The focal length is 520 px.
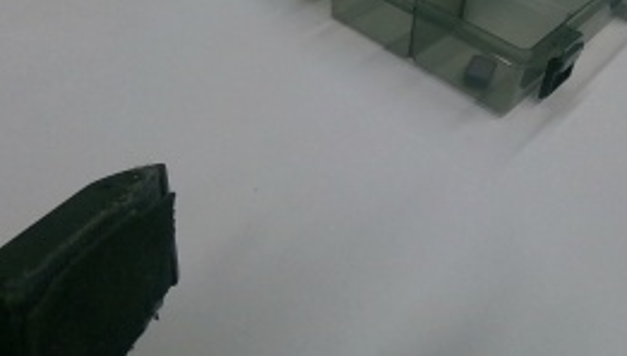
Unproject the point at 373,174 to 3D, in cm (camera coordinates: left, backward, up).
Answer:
(-2.8, -23.9, 0.2)

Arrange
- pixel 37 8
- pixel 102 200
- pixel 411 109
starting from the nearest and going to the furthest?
pixel 102 200 < pixel 411 109 < pixel 37 8

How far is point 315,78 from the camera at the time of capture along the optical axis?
0.922ft

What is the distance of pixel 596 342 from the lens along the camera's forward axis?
0.18 m

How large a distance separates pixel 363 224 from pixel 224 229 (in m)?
0.06

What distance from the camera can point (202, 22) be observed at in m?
0.32

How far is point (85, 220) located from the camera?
0.07 meters

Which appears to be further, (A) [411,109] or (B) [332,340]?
(A) [411,109]

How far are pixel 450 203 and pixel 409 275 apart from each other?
0.04 meters

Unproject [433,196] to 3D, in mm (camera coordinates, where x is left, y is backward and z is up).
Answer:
(-54, -230, -8)

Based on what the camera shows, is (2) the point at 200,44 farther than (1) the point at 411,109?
Yes

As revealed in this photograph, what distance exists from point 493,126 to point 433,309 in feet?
0.35

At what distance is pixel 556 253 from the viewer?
0.685 ft

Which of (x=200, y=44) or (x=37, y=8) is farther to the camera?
(x=37, y=8)

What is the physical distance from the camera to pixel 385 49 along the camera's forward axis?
0.970 ft

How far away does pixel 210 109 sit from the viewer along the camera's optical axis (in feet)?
0.88

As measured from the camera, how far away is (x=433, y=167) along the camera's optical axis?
0.24 m

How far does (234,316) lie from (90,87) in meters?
0.15

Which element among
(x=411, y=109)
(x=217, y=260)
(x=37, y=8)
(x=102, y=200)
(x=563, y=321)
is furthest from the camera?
(x=37, y=8)

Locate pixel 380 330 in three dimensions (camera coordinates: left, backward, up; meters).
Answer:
(-0.025, -0.193, -0.056)

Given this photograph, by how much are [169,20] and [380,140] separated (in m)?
0.15

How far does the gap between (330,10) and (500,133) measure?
0.443ft

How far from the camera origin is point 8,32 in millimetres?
312
